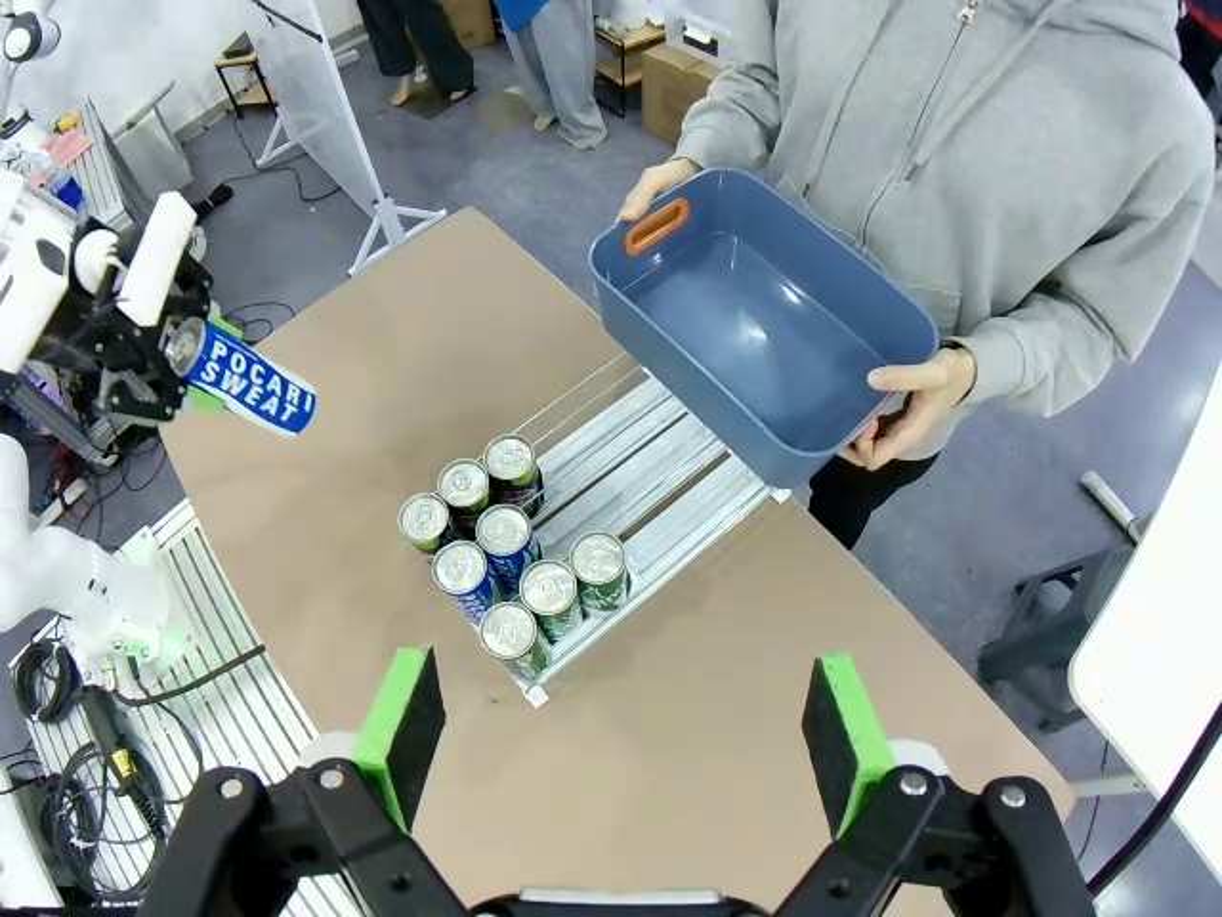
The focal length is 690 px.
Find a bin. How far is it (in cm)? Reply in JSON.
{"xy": [764, 325], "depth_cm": 65.2}
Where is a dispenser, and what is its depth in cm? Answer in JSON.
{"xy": [659, 461], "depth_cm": 81.0}
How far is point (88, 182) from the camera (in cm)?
139.0
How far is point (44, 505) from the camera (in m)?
1.742
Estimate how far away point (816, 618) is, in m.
0.729
